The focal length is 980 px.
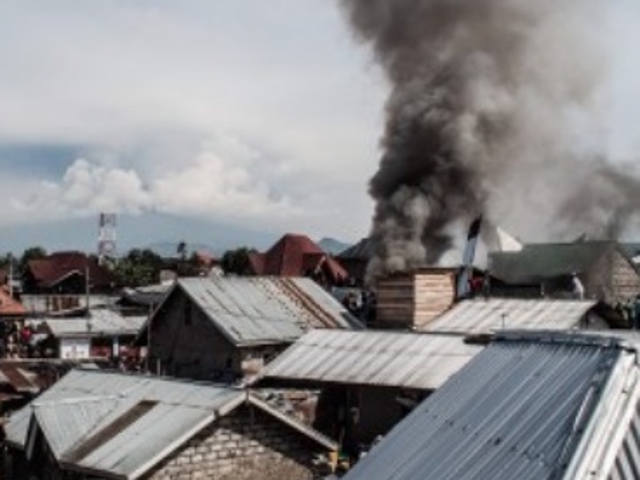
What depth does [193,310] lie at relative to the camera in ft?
113

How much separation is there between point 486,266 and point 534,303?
20.2 m

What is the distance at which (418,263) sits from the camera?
52.8 meters

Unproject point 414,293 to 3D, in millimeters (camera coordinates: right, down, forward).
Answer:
(3325, 1862, 34530)

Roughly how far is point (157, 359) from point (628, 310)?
18.6 metres

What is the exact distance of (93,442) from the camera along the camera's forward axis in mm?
21376

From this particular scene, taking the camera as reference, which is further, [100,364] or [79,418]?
[100,364]

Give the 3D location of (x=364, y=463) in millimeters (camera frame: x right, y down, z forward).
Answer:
(381, 1921, 8486)

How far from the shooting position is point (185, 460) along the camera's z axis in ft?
65.5

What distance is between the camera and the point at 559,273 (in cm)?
5471

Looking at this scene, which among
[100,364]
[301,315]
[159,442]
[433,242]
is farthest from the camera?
[433,242]

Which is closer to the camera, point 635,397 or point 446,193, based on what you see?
point 635,397

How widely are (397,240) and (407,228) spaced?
936 millimetres

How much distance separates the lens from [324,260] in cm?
7511

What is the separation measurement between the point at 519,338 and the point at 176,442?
12774mm

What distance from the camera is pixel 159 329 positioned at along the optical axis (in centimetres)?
3704

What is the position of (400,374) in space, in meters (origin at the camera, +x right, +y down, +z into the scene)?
(2.08, 3.46, 25.33)

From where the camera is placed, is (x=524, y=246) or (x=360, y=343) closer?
(x=360, y=343)

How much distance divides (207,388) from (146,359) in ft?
52.6

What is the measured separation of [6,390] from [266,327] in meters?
8.84

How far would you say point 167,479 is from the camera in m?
19.7

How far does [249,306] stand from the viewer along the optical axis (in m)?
34.7

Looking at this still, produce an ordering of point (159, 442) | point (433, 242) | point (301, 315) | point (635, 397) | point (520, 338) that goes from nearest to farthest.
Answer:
point (635, 397) → point (520, 338) → point (159, 442) → point (301, 315) → point (433, 242)
